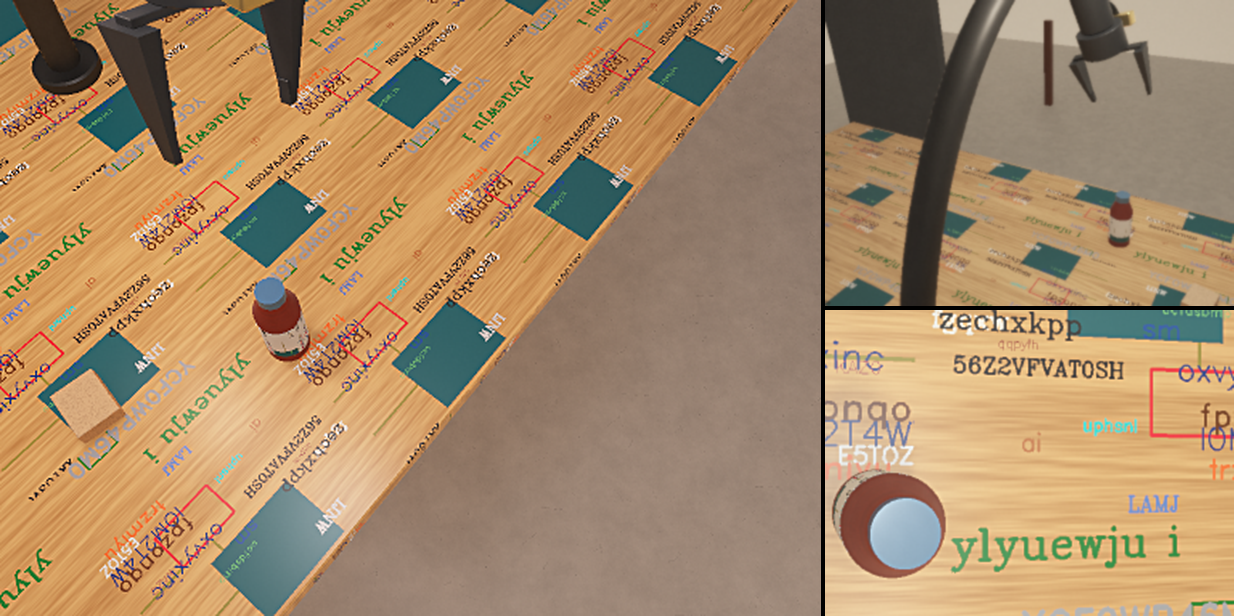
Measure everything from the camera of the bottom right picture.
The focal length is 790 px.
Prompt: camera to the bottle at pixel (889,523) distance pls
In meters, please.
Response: 0.334 m

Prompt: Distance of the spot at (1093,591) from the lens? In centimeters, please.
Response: 49.5 cm

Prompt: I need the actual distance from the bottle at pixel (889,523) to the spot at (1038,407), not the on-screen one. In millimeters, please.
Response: 173 mm

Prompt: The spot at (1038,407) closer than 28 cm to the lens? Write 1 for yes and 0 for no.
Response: 0

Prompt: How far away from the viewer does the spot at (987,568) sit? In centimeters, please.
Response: 47.5 cm

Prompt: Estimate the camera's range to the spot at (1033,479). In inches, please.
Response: 19.0 in

